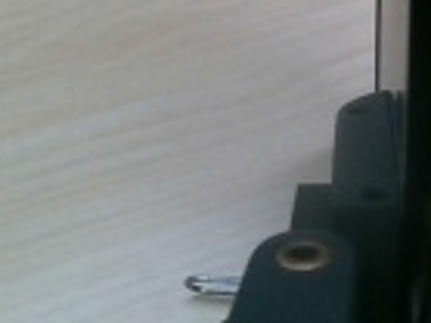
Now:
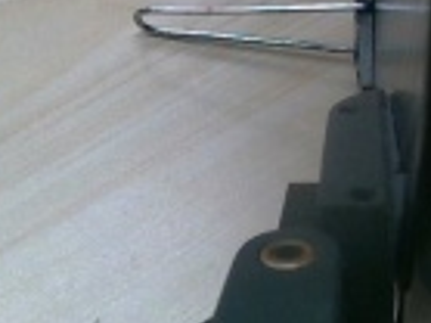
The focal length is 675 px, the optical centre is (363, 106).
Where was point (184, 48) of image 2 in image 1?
out of view
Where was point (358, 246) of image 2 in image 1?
on the gripper
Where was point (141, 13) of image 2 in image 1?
out of view
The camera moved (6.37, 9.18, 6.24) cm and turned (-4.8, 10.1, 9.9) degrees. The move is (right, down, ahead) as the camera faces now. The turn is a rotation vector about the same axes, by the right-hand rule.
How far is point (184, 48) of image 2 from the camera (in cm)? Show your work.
In image 1: out of view, so can't triangulate
Depth ≈ 21.5 cm
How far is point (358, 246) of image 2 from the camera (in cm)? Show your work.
In image 1: it moves with the camera, so can't triangulate
Depth ≈ 7.7 cm
